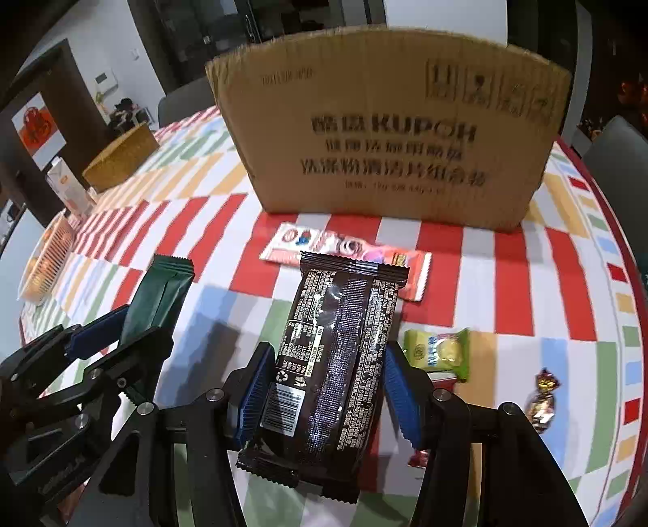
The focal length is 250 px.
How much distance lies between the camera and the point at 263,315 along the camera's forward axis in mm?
178

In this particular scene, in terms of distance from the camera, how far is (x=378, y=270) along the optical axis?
0.13 meters

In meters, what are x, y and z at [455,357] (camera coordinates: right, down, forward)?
(0.073, 0.045, 0.125)

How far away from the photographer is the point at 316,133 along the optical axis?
0.14 metres

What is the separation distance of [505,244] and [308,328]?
0.18 m

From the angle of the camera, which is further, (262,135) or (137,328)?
(262,135)

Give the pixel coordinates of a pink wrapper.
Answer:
(348, 251)

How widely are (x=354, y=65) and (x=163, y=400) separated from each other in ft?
0.87

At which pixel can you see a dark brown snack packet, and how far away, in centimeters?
[336,365], 10.8 centimeters

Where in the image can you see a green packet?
(162,296)

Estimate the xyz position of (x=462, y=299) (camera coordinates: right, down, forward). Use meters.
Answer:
(0.095, 0.014, 0.157)

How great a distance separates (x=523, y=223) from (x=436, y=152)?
0.416ft

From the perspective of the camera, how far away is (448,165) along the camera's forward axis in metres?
0.14

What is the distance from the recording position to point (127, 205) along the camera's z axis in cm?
34.5

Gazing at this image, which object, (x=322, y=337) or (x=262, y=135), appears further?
(x=262, y=135)

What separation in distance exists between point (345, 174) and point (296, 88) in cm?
7.3

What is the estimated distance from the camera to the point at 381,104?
11.6 centimetres

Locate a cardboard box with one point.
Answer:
(385, 130)

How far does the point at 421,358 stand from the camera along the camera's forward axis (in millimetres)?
135

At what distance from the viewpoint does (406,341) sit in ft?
0.48
